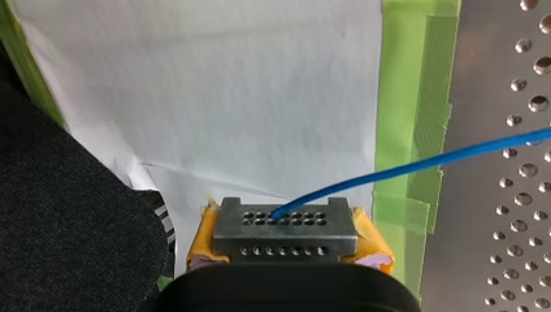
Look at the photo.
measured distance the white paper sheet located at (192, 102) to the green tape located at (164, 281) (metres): 0.29
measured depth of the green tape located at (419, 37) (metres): 0.22
